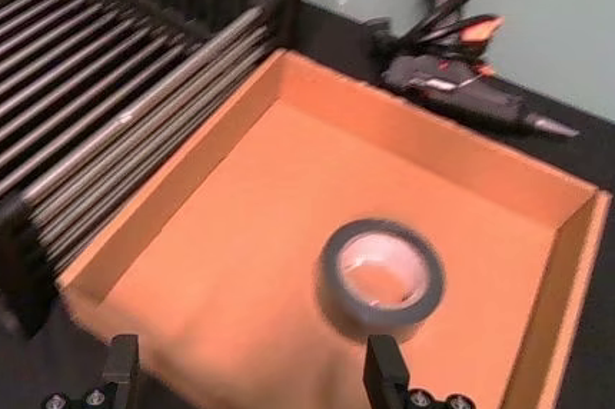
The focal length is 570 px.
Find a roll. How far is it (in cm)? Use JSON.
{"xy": [381, 270], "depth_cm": 30.4}
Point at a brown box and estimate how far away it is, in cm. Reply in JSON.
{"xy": [203, 268], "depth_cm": 30.0}
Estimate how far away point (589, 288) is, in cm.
30.2
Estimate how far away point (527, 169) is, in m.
0.310
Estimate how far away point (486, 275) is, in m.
0.305
